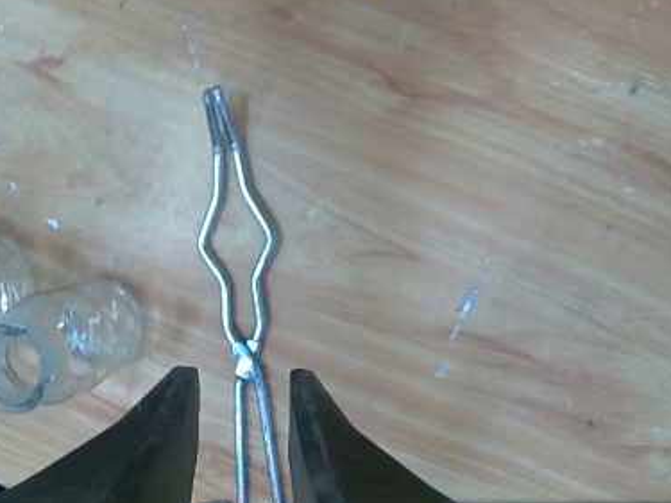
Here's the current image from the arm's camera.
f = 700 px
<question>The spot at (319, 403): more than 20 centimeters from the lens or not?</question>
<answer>no</answer>
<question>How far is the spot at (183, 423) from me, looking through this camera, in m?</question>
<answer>0.120 meters</answer>
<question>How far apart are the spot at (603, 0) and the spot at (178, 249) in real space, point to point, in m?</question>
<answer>0.200 meters</answer>
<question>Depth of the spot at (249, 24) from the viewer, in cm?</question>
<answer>29.7 centimeters</answer>
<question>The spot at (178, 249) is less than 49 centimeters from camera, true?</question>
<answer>yes</answer>
